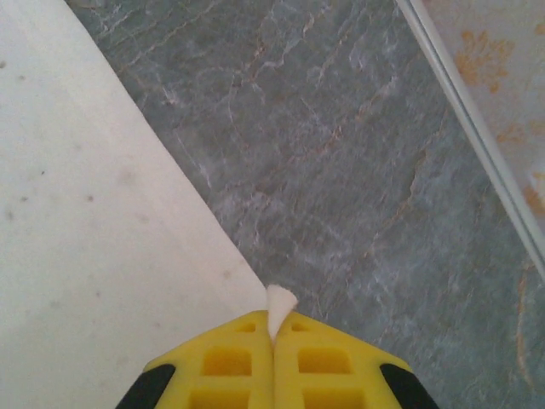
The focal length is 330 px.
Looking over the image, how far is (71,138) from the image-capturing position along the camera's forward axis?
0.144m

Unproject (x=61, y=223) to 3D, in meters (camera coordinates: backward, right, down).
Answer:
(-0.140, -0.091, 0.009)

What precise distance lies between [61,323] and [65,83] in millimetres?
103

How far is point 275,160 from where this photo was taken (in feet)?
0.587

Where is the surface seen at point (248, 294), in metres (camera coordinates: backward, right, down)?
(-0.165, -0.014, 0.046)

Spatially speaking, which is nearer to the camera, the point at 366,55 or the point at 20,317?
the point at 20,317

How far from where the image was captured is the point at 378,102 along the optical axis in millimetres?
208

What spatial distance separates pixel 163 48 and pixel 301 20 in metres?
0.084

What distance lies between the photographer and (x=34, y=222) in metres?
0.137

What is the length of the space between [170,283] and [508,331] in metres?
0.227

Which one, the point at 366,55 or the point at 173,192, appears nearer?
the point at 173,192

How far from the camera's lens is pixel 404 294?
0.654ft

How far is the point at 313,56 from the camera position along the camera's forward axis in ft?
0.640

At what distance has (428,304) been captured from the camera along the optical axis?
20.5 cm

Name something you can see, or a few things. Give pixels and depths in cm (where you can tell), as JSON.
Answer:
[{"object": "hem", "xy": [279, 302]}, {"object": "metal frame rail", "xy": [473, 128], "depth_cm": 24.0}]

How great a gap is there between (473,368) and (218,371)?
0.690 feet

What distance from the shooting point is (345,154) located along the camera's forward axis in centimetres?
19.5

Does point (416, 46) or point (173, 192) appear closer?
point (173, 192)
